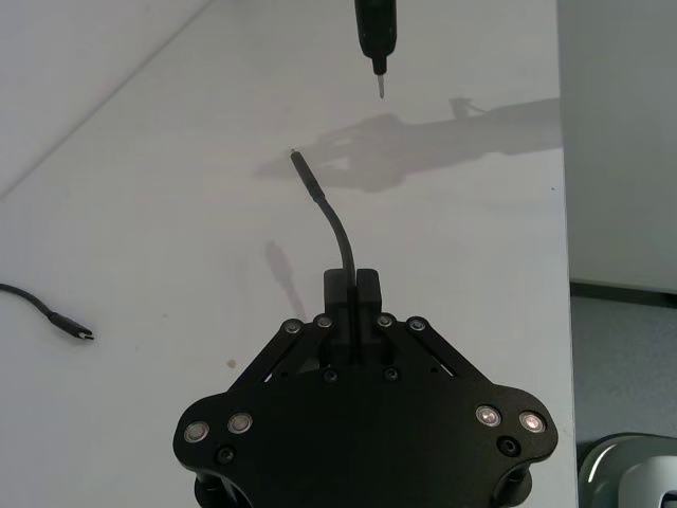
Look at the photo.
Camera distance of point (324, 450)?
(A) 203mm
(B) 95mm
B
How much more distant than point (407, 336) is point (18, 219)?
(A) 138mm
(B) 249mm
B
In terms of depth, which comes first from the camera: point (164, 316) or point (399, 170)?
(A) point (399, 170)
(B) point (164, 316)
B
Depth of point (660, 245) from the viewer?
(A) 1688mm
(B) 1040mm
B
How far is point (279, 423) from where the picture was taken?
(A) 279mm
(B) 169mm
(C) 62mm
(D) 102mm
D
How far apart, point to point, are point (164, 316) and point (407, 336)?
(A) 308mm
(B) 135mm
(C) 204mm
C
Can you estimate how far point (660, 245) is from point (279, 423)?
(A) 309mm
(B) 1254mm
(C) 622mm
(D) 2529mm
B
